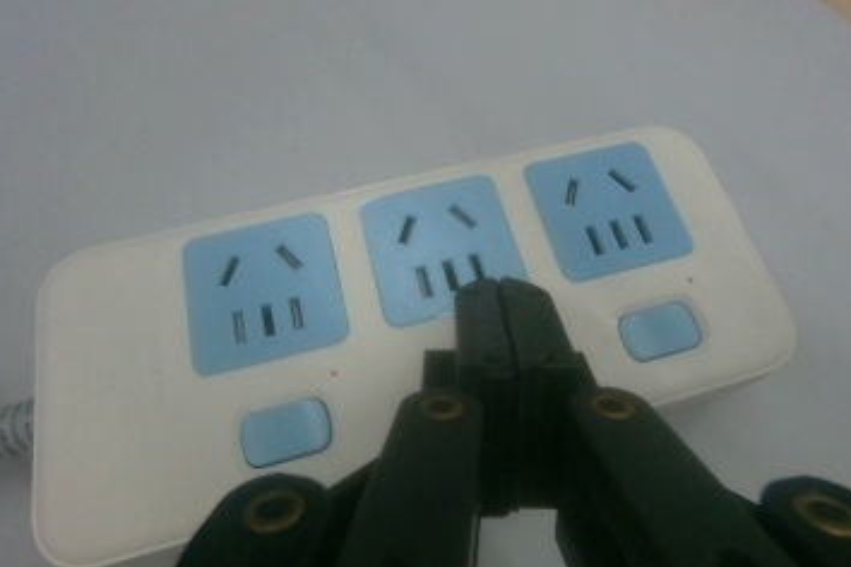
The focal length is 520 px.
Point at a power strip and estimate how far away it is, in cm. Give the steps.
Position in the image: (236, 330)
Opposite edges: (37, 424), (739, 224)
Span in the image = sqrt((739 - 37)^2 + (424 - 224)^2) = 730 px
True span ≈ 16.4 cm
Distance from the camera = focal length * true span / span in the image = 520 * 16.4 / 730 = 11.7 cm
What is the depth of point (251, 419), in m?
0.108
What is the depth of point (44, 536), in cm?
9.9
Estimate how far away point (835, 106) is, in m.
0.182
